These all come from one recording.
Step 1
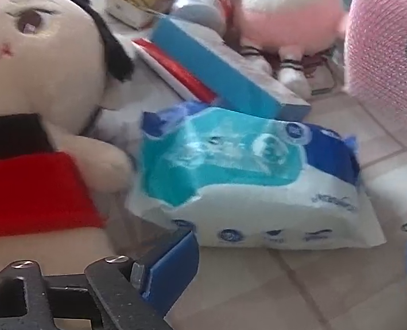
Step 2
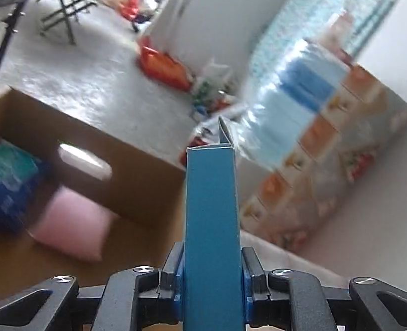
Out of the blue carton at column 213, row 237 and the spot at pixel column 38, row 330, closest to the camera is the spot at pixel column 38, row 330.
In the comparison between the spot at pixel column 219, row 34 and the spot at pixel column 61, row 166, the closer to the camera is the spot at pixel column 61, row 166.
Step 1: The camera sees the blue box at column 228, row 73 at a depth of 24.7 centimetres.
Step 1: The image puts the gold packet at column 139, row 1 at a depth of 35.4 centimetres.
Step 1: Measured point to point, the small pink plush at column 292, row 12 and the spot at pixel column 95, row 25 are 15.2 centimetres apart.
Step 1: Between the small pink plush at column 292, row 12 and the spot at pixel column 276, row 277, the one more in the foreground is the spot at pixel column 276, row 277.
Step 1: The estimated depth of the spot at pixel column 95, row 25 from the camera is 24.7 centimetres.
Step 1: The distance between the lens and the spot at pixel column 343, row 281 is 22.1 centimetres.
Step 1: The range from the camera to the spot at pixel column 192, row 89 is 28.3 centimetres.
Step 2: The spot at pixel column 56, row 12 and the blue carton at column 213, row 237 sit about 232.9 centimetres from each other.
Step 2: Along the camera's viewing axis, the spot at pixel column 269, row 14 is 234.0 centimetres out.
